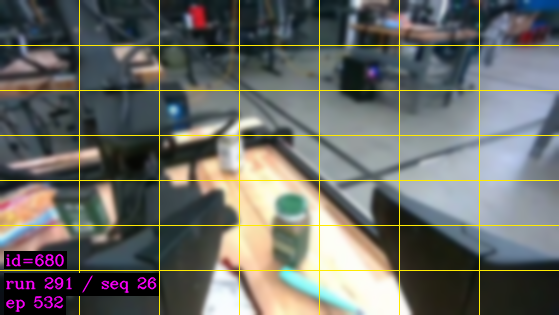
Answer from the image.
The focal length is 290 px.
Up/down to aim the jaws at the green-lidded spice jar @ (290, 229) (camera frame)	down
